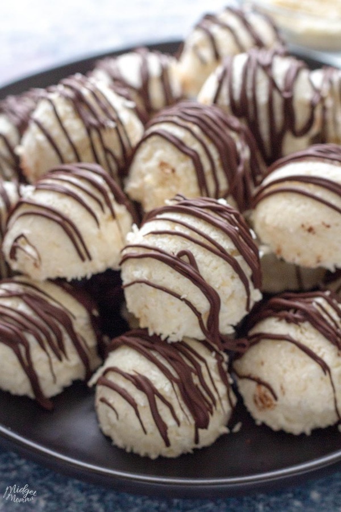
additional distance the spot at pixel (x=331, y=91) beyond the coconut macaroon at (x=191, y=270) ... 2.9in
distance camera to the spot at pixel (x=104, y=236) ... 11.2in
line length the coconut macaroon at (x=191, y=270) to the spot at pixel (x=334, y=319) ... 1.8in
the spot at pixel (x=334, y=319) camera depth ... 10.8in
